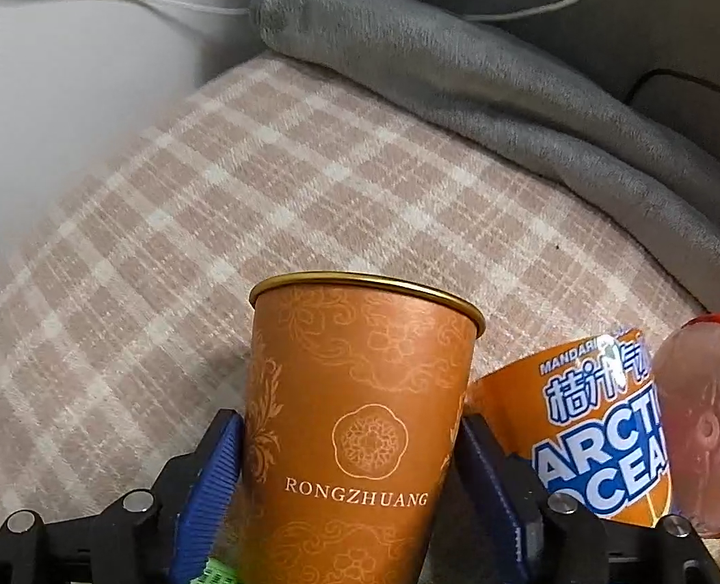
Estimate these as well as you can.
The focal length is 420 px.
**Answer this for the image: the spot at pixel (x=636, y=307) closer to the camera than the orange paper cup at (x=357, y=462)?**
No

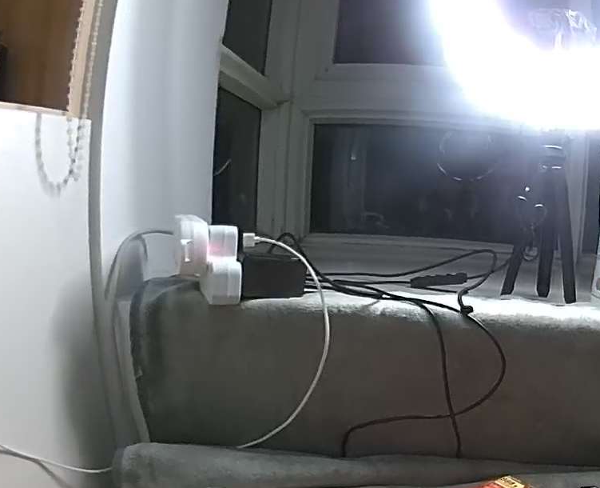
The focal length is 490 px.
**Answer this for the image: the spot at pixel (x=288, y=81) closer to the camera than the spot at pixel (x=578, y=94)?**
No

